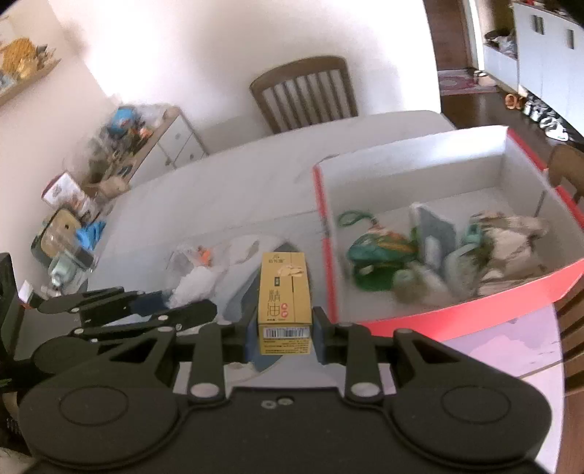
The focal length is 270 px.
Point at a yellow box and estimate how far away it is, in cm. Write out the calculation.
Pixel: (284, 310)
Opposite edges: (258, 303), (310, 303)
Apparent size = 310 − 258 = 52 px
Physical size ≈ 2.6 cm
Depth = focal length × physical size ÷ apparent size = 270 × 2.6 ÷ 52 = 13.5 cm
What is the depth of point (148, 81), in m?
1.058
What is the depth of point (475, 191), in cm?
32.6
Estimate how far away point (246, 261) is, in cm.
41.6
